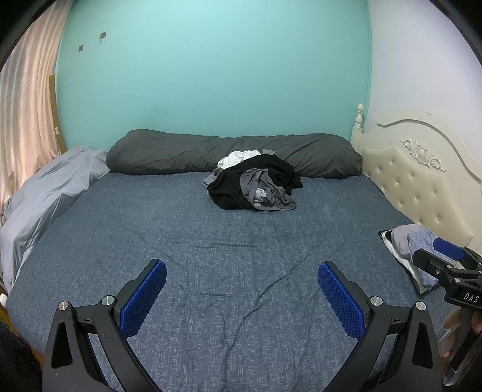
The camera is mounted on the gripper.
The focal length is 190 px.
Question: The black garment near (x=225, y=189) is fixed in place; which horizontal direction should the long dark grey pillow near (x=144, y=151) be shifted to reach it?
Answer: right

Question: The black garment near (x=225, y=189) is the target. Which way does the cream tufted headboard near (x=394, y=144) have to move in the image to reach it, right or left?
Answer: left

Question: which direction does the plain grey garment near (x=253, y=180) need to be dragged to reach the cream tufted headboard near (x=394, y=144), right or left?
Answer: right

